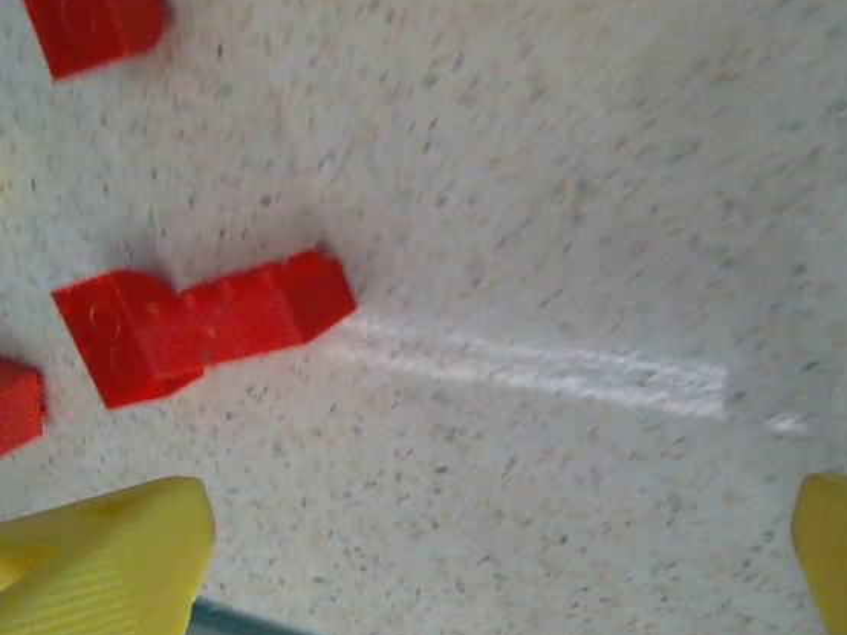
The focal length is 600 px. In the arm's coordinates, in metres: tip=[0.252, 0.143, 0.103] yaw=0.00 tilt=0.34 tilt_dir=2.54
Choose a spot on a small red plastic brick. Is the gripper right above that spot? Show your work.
Small red plastic brick: at (22, 384)
Going straight down, the gripper lands at: (585, 317)
Offset right in the picture: about -0.233 m
Offset up in the picture: about -0.046 m
Picture right, in the arm's axes = (cos(yaw), sin(yaw)) = (cos(0.00), sin(0.00)) = (1.000, 0.000)
Picture up, in the arm's axes = (-sin(yaw), cos(yaw)) = (0.000, 1.000)
Move = offset right * picture right + offset up * picture up = -0.233 * (1.000, 0.000) + (-0.046) * (0.000, 1.000) = (-0.233, -0.046) m
New position = tip + move = (0.252, 0.143) + (-0.233, -0.046) = (0.019, 0.097) m
Distance to move = sqrt((-0.233)^2 + (-0.046)^2) = 0.237 m
Lined up (within 0.02 m)? 0.237 >= 0.02, so no
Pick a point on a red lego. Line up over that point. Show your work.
Red lego: at (147, 338)
Going straight down, the gripper lands at: (585, 317)
Offset right in the picture: about -0.136 m
Offset up in the picture: about -0.009 m
Picture right, in the arm's axes = (cos(yaw), sin(yaw)) = (cos(0.00), sin(0.00)) = (1.000, 0.000)
Picture up, in the arm's axes = (-sin(yaw), cos(yaw)) = (0.000, 1.000)
Move = offset right * picture right + offset up * picture up = -0.136 * (1.000, 0.000) + (-0.009) * (0.000, 1.000) = (-0.136, -0.009) m
New position = tip + move = (0.252, 0.143) + (-0.136, -0.009) = (0.116, 0.134) m
Distance to move = sqrt((-0.136)^2 + (-0.009)^2) = 0.136 m
Lined up already (within 0.02 m)? 0.136 >= 0.02, so no
